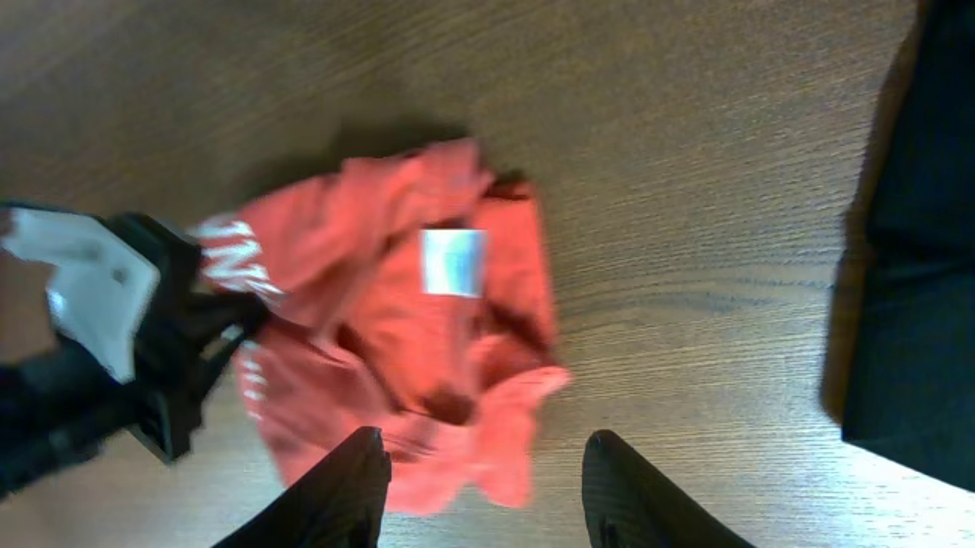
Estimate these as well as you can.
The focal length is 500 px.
what depth is the black garment @ (908, 419) at
(a) 36 centimetres
(b) 106 centimetres
(c) 21 centimetres
(d) 62 centimetres
-> c
Tell me whether the black garment @ (908, 419) is left or right of the end effector.
(a) left
(b) right
-> b
